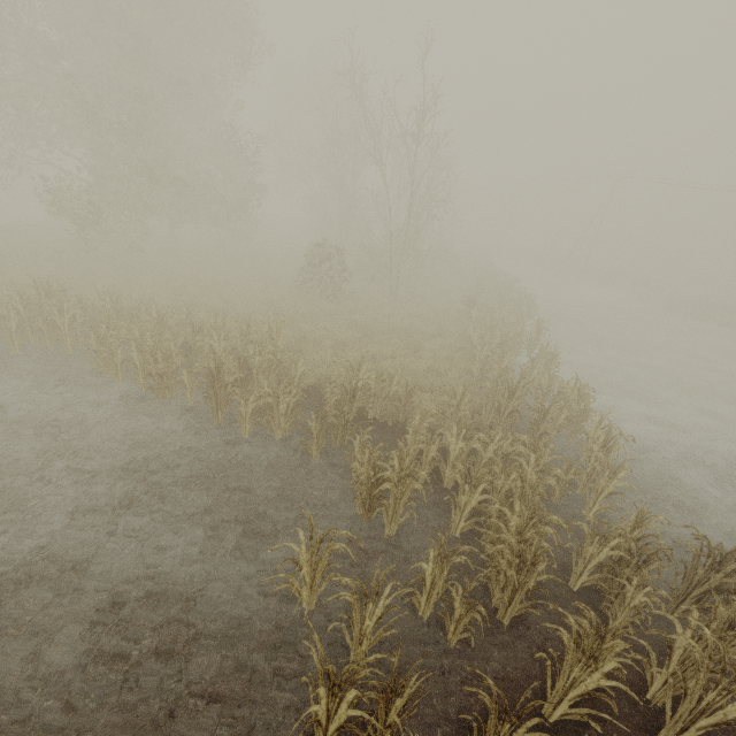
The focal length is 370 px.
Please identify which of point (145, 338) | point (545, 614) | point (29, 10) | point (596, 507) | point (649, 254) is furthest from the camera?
point (649, 254)

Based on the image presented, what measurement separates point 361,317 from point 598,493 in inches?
466

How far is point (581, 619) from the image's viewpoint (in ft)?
16.1

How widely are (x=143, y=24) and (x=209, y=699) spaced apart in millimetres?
25957

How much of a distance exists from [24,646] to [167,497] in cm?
265

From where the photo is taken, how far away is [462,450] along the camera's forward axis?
7.86 metres

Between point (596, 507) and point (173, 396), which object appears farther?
point (173, 396)

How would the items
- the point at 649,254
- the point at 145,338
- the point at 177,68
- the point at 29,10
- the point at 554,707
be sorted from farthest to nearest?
1. the point at 649,254
2. the point at 177,68
3. the point at 29,10
4. the point at 145,338
5. the point at 554,707

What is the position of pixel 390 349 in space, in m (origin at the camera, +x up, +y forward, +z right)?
(0.71, 13.80, 0.84)

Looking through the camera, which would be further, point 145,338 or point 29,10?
point 29,10

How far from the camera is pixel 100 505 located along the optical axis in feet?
21.8

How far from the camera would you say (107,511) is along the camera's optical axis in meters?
6.55

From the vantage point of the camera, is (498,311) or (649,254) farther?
(649,254)

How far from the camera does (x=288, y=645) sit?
506cm

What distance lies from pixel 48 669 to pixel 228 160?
27.1m

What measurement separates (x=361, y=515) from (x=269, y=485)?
79.1 inches

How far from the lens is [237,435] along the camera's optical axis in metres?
8.95

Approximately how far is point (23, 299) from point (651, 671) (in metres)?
16.2

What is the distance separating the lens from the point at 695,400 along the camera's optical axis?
52.5 ft

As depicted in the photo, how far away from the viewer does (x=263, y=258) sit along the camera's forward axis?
25.9 metres

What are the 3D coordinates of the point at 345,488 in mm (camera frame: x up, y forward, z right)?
(-2581, 7902, -482)

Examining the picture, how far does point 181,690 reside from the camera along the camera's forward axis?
4.46 m
